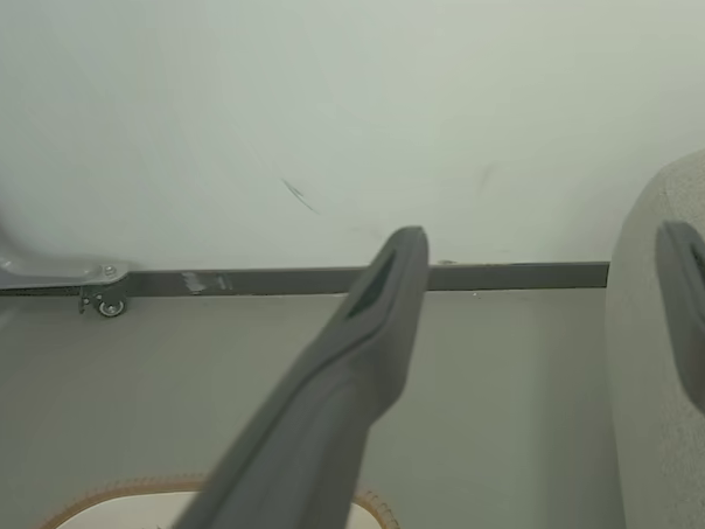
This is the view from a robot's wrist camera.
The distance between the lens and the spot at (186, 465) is 744 mm.
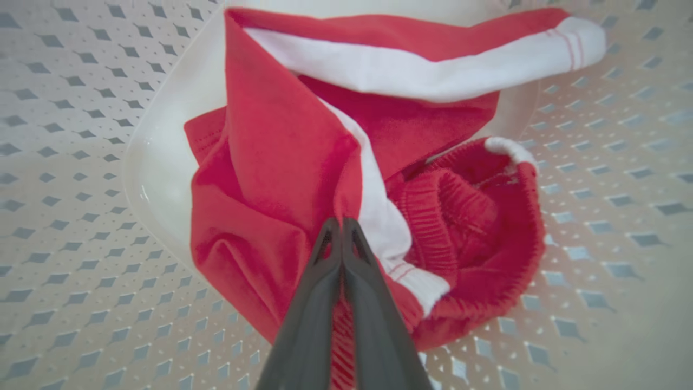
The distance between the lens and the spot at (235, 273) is 137 mm.
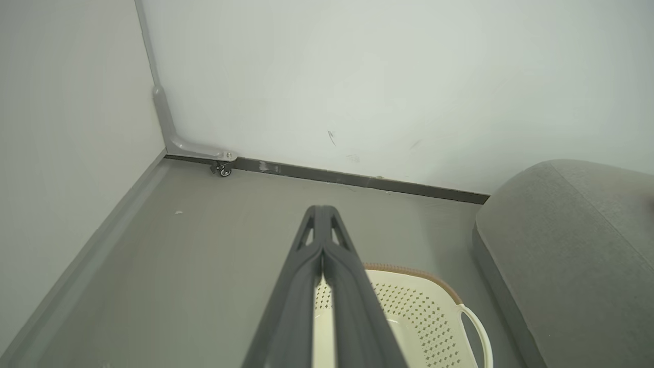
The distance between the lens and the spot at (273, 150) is 810 mm.
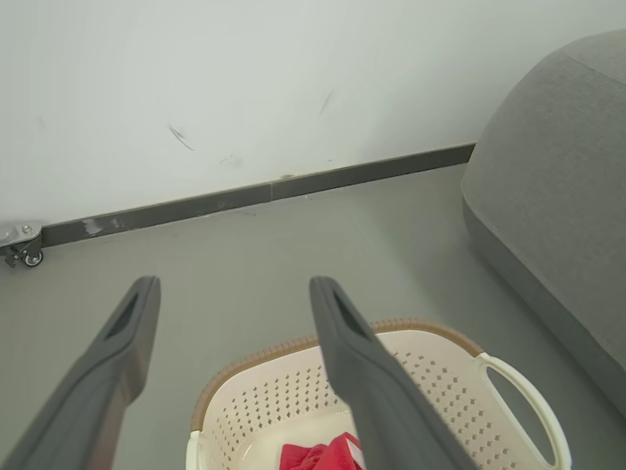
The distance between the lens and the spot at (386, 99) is 751 mm.
